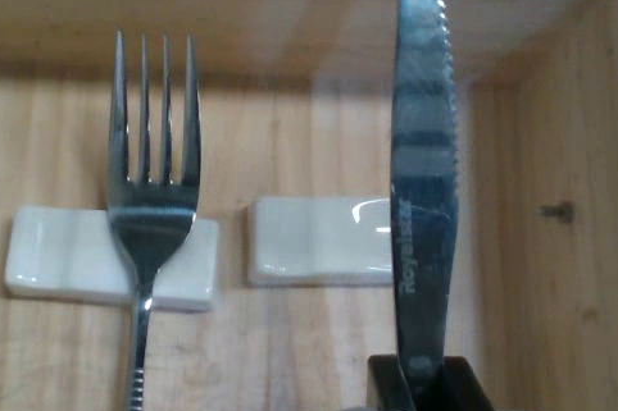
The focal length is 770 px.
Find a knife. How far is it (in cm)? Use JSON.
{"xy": [425, 142], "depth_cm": 17.2}
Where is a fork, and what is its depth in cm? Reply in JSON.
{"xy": [151, 210], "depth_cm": 28.3}
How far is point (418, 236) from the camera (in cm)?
17.4
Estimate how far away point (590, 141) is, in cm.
26.1
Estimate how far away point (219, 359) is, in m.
0.297
